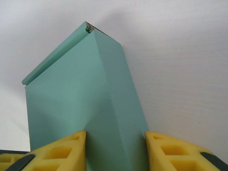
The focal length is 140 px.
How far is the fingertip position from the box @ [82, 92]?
0.038 m.
